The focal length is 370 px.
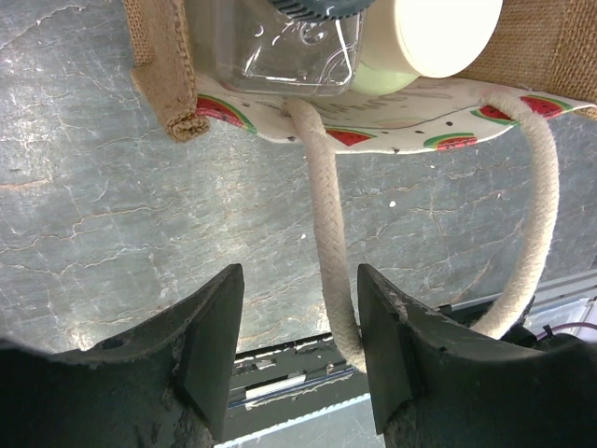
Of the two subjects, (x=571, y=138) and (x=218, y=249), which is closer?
(x=218, y=249)

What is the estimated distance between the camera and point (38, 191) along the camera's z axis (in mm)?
229

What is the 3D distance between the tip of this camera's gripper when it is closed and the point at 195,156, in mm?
151

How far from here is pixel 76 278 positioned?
10.28 inches

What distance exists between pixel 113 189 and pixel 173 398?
0.214m

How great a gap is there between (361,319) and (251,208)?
0.181 m

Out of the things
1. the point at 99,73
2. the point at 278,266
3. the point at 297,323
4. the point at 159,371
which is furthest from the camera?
the point at 297,323

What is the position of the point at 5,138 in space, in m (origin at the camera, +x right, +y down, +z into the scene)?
(-0.175, -0.050, 0.211)

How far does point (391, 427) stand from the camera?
94 millimetres

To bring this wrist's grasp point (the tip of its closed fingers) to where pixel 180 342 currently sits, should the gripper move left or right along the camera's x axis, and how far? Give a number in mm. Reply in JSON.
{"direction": "left", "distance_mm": 24}

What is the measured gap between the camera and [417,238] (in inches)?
15.65

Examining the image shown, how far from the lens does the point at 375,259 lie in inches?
15.11

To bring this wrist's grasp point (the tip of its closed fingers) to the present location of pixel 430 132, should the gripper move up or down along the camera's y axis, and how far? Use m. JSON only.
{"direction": "up", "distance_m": 0.060}

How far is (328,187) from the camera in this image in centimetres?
11.9

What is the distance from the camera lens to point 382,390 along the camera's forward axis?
0.102 m

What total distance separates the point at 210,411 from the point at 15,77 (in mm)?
217

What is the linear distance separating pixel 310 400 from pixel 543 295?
1.376 ft

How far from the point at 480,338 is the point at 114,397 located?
6.9 cm

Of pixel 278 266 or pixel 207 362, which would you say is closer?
pixel 207 362

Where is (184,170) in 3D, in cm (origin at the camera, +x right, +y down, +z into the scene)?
(-8.6, -3.8, 26.2)

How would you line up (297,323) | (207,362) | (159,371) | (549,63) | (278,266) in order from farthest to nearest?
(297,323) → (278,266) → (549,63) → (207,362) → (159,371)

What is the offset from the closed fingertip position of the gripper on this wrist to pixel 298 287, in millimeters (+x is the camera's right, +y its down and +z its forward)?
(-4, 44, 205)

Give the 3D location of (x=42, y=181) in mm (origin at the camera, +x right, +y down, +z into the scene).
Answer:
(-165, -26, 227)

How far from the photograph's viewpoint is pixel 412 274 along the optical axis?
42.0cm

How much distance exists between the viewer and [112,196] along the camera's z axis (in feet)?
0.816

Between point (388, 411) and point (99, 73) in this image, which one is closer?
point (388, 411)

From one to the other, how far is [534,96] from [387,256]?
0.738 ft
